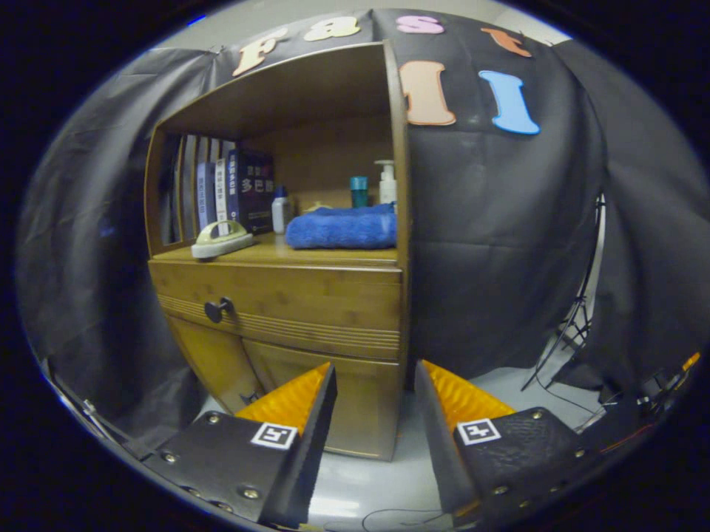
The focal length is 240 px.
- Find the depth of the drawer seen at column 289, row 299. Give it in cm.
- ~32.3 centimeters
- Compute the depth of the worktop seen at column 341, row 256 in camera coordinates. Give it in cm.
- ~31.4 centimeters
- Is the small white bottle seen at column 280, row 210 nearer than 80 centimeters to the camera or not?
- yes
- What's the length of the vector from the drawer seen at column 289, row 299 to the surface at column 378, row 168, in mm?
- ~468 millimeters
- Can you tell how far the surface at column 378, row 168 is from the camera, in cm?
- ~59.4 centimeters
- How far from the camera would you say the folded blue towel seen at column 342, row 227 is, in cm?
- ~33.8 centimeters
